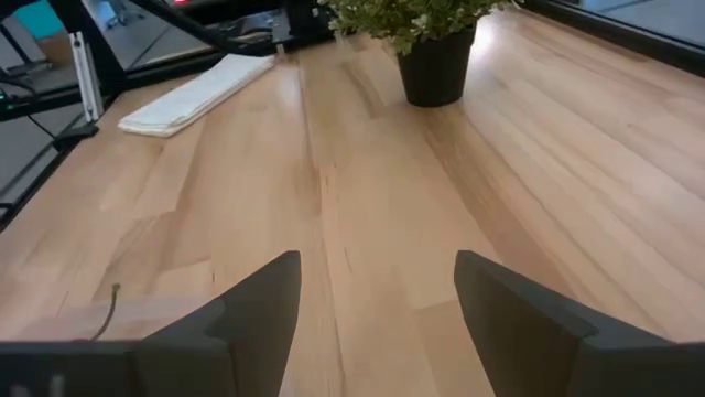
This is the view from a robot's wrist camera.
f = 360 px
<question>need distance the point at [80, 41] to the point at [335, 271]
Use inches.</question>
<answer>About 25.2 inches, straight-line.</answer>
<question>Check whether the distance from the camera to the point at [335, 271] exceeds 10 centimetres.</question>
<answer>yes</answer>
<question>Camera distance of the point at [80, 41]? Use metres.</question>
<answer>Somewhere near 0.592 metres.</answer>
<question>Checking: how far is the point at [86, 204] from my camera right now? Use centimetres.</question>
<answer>About 38.3 centimetres from the camera.</answer>
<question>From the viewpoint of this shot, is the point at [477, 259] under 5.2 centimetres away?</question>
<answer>no</answer>
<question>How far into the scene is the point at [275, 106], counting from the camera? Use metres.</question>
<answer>0.481 metres, roughly.</answer>
